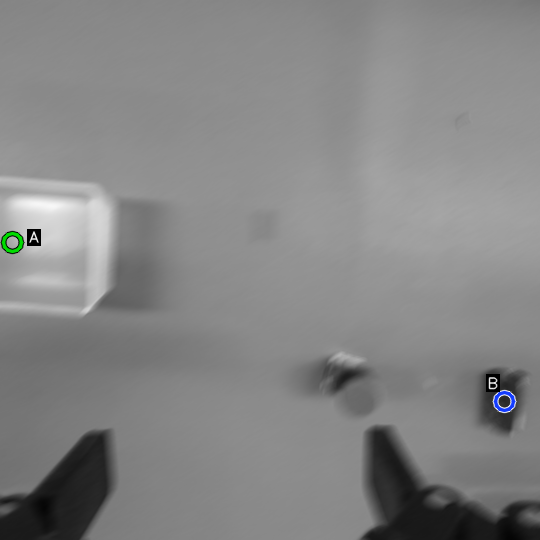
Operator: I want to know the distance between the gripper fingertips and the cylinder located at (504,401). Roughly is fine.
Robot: 40 centimetres
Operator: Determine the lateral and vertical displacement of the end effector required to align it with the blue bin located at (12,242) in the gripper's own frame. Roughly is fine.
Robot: 25 centimetres to the left, 7 centimetres up
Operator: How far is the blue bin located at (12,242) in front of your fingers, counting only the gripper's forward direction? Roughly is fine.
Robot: 28 centimetres
